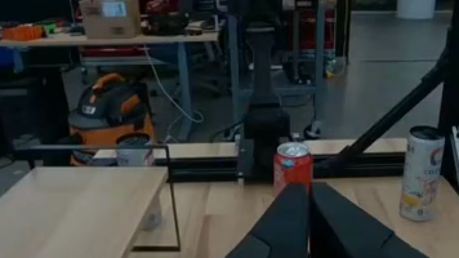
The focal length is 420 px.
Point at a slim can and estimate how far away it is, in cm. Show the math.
Pixel: (424, 142)
Edge pixels: (415, 219), (427, 127)
Size in the image = √((427 − 415)² + (219 − 127)²) = 93 px
Actual size ≈ 15.8 cm
Distance from the camera = focal length × actual size / size in the image = 420 × 15.8 / 93 = 71.4 cm
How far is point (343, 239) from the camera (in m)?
0.074
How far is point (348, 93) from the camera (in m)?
3.859
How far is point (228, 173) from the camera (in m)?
0.853
